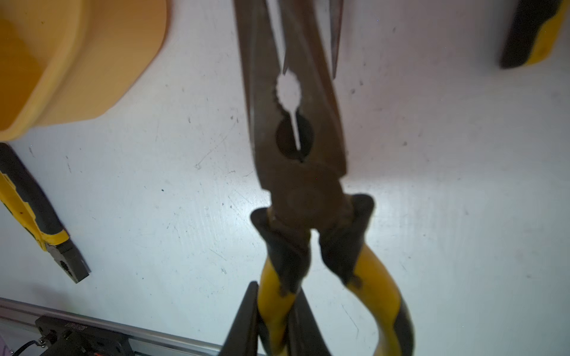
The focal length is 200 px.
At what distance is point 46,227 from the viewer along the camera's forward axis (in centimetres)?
24.2

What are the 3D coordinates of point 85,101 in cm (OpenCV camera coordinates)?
(-13.0, -4.8, 13.5)

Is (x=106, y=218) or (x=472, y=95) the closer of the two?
(x=472, y=95)

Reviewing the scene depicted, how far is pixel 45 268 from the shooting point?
0.990 feet

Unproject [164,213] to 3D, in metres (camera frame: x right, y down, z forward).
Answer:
(-0.116, 0.034, 0.205)

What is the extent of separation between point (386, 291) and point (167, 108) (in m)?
0.189

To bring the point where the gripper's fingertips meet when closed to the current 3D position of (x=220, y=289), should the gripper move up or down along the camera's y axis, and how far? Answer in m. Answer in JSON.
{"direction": "down", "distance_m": 0.061}

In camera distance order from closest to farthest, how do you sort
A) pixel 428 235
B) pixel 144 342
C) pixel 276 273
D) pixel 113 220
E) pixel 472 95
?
pixel 276 273, pixel 472 95, pixel 428 235, pixel 113 220, pixel 144 342

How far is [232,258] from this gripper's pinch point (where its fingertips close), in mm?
116

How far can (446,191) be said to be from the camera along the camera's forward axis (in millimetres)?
134

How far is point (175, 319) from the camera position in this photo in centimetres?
25.2

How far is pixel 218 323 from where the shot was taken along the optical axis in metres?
0.232

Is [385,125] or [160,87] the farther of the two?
[160,87]

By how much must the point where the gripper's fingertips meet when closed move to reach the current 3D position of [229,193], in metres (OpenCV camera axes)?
(-0.044, -0.037, 0.083)

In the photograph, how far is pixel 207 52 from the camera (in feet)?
0.484

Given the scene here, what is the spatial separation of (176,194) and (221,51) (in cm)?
12.5

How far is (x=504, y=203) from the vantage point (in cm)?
12.7

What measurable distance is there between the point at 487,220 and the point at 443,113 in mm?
74

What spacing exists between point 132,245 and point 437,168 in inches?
11.95

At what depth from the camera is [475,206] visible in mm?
132

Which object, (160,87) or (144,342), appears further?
(144,342)

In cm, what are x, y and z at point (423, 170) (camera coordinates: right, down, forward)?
(9.8, -0.4, 13.4)

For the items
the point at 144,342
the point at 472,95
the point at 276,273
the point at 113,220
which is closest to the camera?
the point at 276,273

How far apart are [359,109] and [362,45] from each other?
0.117 feet

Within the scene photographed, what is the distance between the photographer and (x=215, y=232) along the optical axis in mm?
195

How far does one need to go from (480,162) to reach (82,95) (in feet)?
0.836

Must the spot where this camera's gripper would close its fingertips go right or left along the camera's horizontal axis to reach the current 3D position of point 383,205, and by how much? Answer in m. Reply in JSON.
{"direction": "right", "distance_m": 0.077}
